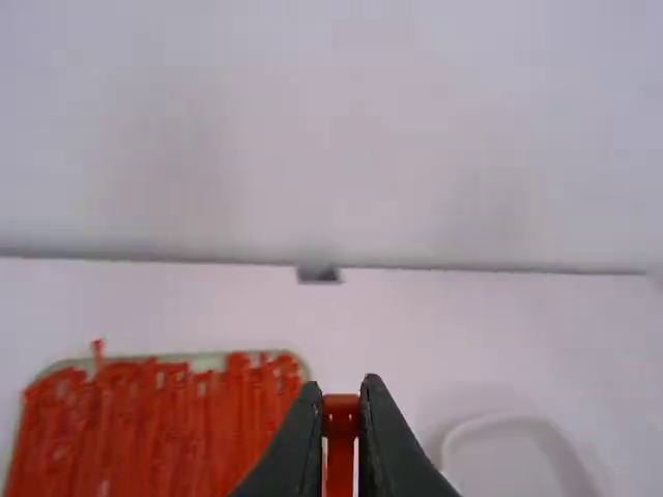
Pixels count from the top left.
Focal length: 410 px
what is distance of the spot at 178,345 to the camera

approximately 43.1 cm

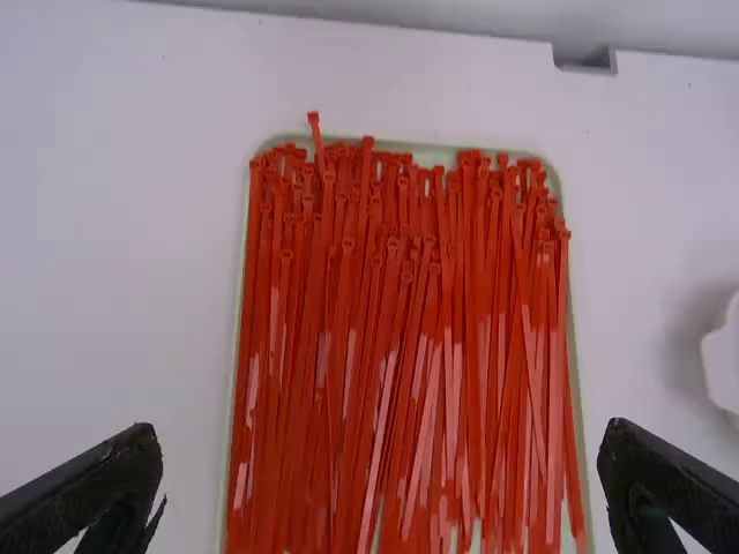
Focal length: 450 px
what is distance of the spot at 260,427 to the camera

approximately 31.5 cm

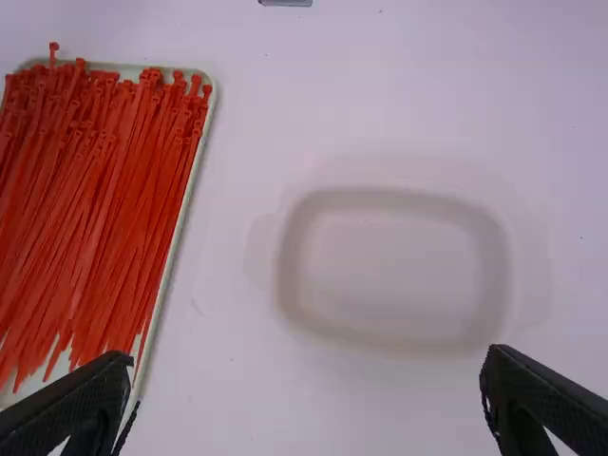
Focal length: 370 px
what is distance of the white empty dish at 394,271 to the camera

approximately 33.1 cm

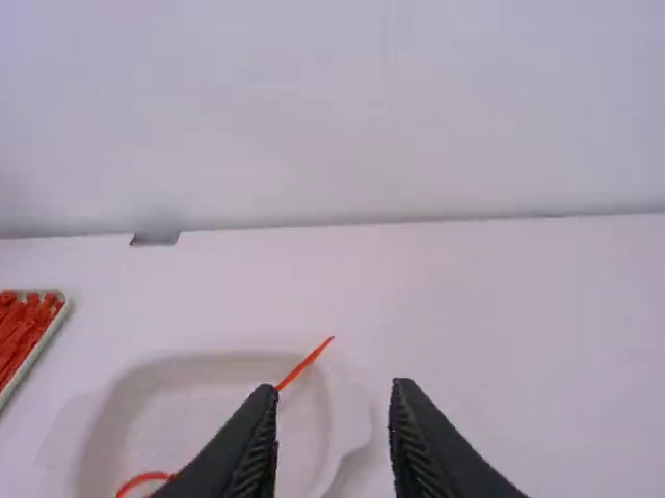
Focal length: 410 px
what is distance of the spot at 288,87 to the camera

approximately 48.9 cm

